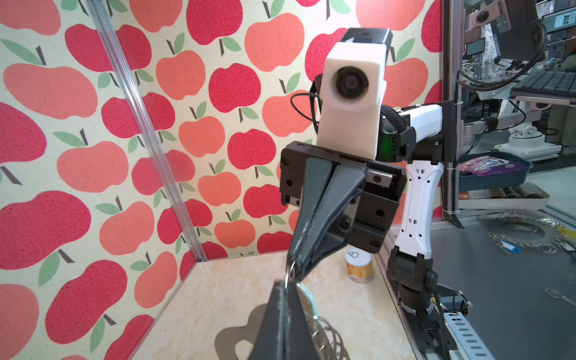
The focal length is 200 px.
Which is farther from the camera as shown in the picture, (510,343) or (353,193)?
(510,343)

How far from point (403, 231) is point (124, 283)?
0.79 meters

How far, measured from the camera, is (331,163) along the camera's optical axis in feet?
0.52

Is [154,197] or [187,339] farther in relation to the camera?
[154,197]

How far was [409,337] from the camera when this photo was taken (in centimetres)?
43.6

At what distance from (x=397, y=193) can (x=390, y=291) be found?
0.52 metres

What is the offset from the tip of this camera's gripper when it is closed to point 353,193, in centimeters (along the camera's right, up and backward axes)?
(4.7, 4.0, -4.3)

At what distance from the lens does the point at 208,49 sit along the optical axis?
66.5 centimetres

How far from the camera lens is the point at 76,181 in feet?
1.79

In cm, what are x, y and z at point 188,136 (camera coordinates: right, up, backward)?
(-36.7, 14.3, -77.3)

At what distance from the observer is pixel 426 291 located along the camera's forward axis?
433 millimetres

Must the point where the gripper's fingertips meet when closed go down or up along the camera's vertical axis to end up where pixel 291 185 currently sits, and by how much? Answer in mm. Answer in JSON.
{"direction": "up", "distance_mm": 42}

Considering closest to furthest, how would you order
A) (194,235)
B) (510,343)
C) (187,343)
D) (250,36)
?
(510,343), (187,343), (250,36), (194,235)

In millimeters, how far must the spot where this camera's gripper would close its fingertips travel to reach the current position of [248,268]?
731

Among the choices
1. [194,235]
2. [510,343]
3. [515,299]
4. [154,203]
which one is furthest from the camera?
[194,235]

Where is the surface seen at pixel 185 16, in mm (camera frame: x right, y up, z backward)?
(-315, 481, -646)

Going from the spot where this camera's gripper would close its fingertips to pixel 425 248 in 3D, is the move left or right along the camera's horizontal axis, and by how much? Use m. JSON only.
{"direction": "right", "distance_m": 0.287}

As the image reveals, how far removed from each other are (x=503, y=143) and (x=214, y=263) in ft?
5.07

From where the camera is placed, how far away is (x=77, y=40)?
61.0 centimetres

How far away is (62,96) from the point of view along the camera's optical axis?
1.809ft

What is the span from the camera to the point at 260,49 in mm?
643

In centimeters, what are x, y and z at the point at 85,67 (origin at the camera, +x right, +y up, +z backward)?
(-61.1, 31.6, -62.0)

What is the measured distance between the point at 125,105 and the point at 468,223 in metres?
1.26

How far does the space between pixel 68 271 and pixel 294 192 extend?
0.65 m

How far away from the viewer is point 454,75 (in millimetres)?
578

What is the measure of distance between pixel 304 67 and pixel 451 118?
42.3 centimetres

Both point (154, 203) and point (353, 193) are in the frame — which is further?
point (154, 203)
